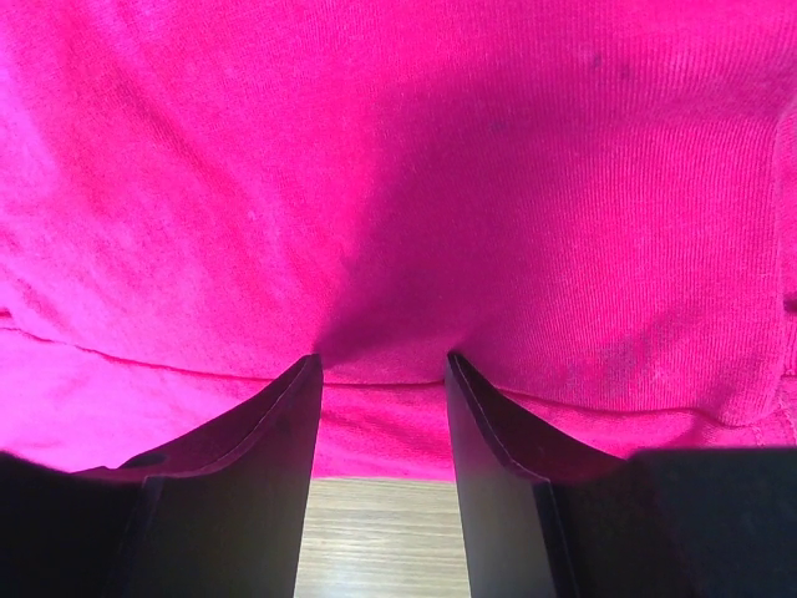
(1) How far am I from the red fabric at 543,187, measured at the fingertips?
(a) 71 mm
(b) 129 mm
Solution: (a)
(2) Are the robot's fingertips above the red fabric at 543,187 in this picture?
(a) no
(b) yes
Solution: (a)
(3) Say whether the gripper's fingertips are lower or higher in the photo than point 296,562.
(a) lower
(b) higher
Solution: (b)
